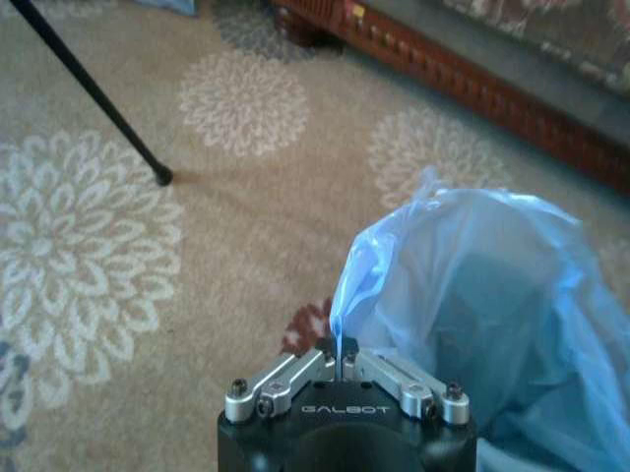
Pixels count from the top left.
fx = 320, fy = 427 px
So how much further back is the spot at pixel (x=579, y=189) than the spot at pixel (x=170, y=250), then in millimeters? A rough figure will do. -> 371
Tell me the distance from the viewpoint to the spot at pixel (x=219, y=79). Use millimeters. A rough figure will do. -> 831
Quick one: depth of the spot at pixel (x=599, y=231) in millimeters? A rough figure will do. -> 877
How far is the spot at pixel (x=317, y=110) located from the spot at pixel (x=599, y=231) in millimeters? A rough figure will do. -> 817
